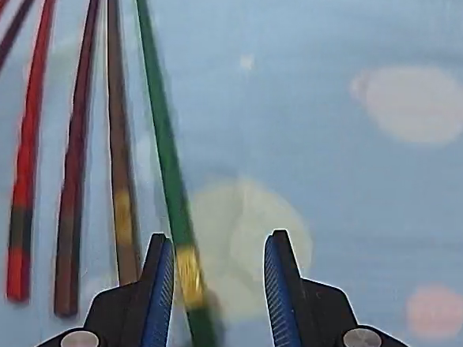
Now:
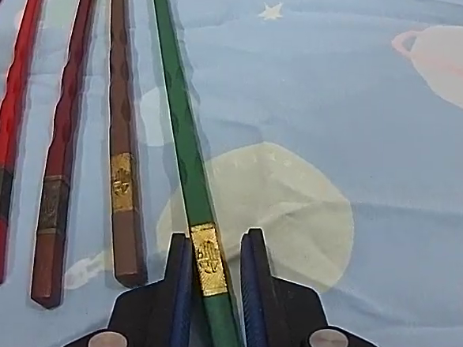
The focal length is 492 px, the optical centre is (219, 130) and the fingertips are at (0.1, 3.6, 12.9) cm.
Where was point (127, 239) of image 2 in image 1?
[129, 264]
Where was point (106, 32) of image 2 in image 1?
[104, 83]
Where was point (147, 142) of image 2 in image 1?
[141, 181]
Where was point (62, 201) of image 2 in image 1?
[74, 234]
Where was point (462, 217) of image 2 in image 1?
[405, 239]
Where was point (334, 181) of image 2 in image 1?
[300, 212]
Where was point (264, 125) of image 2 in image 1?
[241, 164]
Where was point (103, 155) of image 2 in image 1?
[107, 194]
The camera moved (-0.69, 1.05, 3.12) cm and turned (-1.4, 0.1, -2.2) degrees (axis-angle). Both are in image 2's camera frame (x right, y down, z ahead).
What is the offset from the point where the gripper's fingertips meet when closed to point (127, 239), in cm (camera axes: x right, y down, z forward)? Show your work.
Same point in image 1: (129, 264)
Lens distortion: small
With the camera's turn undone = (129, 264) rotated by (1.4, -0.1, 2.2) degrees = (124, 248)
Disparity in y = 248 − 239 = 9 px, too small to triangulate
Estimated depth ≈ 13.2 cm
Right of the camera = (x − centre x) × depth ÷ focal length = (127 − 219) × 13.2 ÷ 492 = -2.5 cm
Down from the camera = (y − centre y) × depth ÷ focal length = (239 − 130) × 13.2 ÷ 492 = 2.9 cm
Offset = (right, down, depth) − fingertips = (-2.5, 2.9, 13.2) − (0.1, 3.6, 12.9) = (-2.6, -0.7, 0.3) cm
Would the fingertips close on that exact spot? maybe
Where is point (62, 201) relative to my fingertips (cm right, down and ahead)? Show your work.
Same point in image 1: (74, 234)
Lens distortion: too large to triangulate
Estimated depth ≈ 14.3 cm
Right of the camera ≈ -4.8 cm
Down from the camera ≈ 2.2 cm
Offset = (right, down, depth) − fingertips = (-4.8, 2.2, 14.3) − (0.1, 3.6, 12.9) = (-4.9, -1.4, 1.4) cm
Would the fingertips close on that exact spot? no
